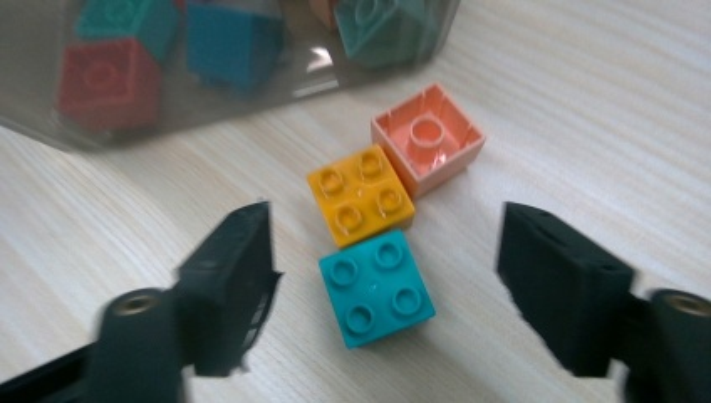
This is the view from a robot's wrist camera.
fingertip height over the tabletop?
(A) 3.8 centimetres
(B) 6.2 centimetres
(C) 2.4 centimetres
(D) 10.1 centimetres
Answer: (A) 3.8 centimetres
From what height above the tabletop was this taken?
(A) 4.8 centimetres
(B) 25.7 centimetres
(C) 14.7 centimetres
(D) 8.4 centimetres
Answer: (C) 14.7 centimetres
